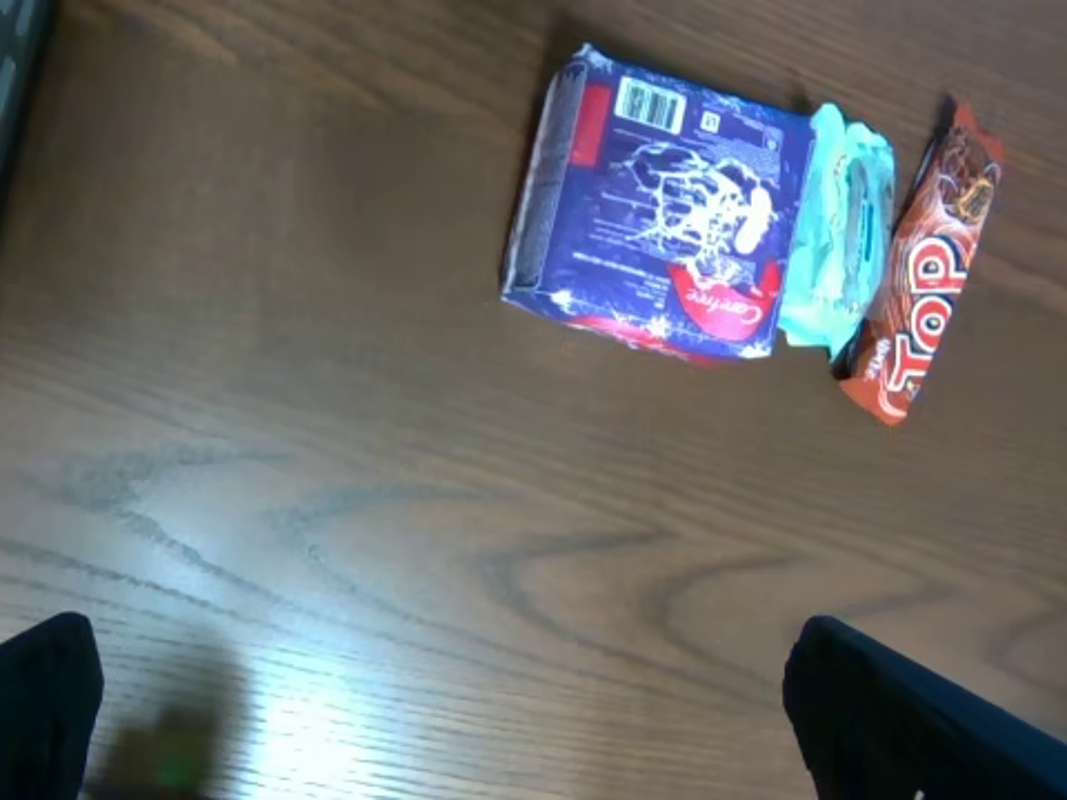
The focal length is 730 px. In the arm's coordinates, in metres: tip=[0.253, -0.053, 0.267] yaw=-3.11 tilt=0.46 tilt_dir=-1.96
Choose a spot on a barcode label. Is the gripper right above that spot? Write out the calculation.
Barcode label: pixel (650, 103)
Spot straight below the gripper: (327, 446)
Gap right in the image ≈ 0.141 m
Gap up in the image ≈ 0.162 m
Image right, in the arm's axes = (cos(yaw), sin(yaw)) = (cos(-3.11), sin(-3.11)) = (-1.000, -0.032)
Image up, in the arm's axes = (-sin(yaw), cos(yaw)) = (0.032, -1.000)
Move = gap right × image right + gap up × image up = 0.141 × (-1.000, -0.032) + 0.162 × (0.032, -1.000) = (-0.136, -0.167) m
New position = tip + move = (0.253, -0.053) + (-0.136, -0.167) = (0.117, -0.220) m
Length of the move = √((-0.136)² + (-0.167)²) = 0.215 m
Lined up (within 0.02 m)? 0.215 ≥ 0.02, so no
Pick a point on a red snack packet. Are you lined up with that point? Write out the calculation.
Red snack packet: pixel (888, 356)
Spot straight below the gripper: (327, 446)
Gap right in the image ≈ 0.304 m
Gap up in the image ≈ 0.049 m
Image right, in the arm's axes = (cos(yaw), sin(yaw)) = (cos(-3.11), sin(-3.11)) = (-1.000, -0.032)
Image up, in the arm's axes = (-sin(yaw), cos(yaw)) = (0.032, -1.000)
Move = gap right × image right + gap up × image up = 0.304 × (-1.000, -0.032) + 0.049 × (0.032, -1.000) = (-0.302, -0.059) m
New position = tip + move = (0.253, -0.053) + (-0.302, -0.059) = (-0.049, -0.112) m
Length of the move = √((-0.302)² + (-0.059)²) = 0.308 m
Lined up (within 0.02 m)? 0.308 ≥ 0.02, so no
